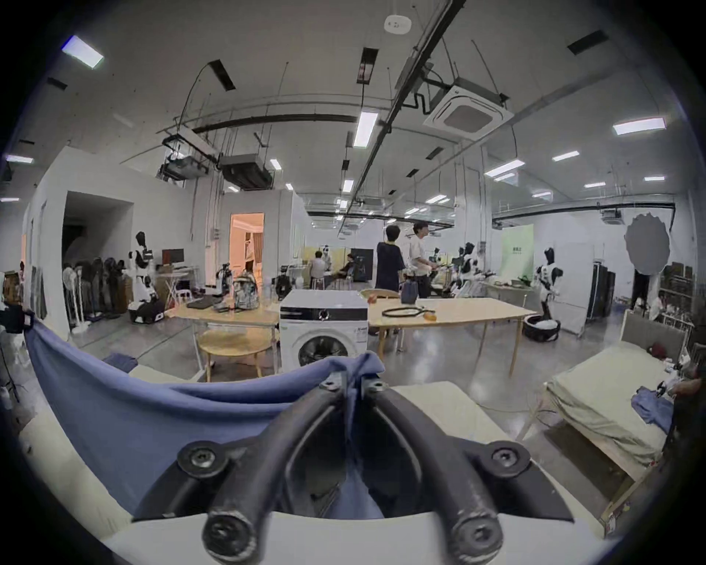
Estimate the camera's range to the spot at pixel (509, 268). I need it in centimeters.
406.5 cm

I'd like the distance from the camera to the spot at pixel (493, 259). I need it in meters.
5.771 m

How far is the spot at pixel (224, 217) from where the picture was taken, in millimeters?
5623 mm

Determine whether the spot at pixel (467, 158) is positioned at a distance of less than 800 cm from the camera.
Yes

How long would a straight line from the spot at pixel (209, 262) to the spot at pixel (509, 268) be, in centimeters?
806.3 cm

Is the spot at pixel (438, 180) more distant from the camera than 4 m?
Yes

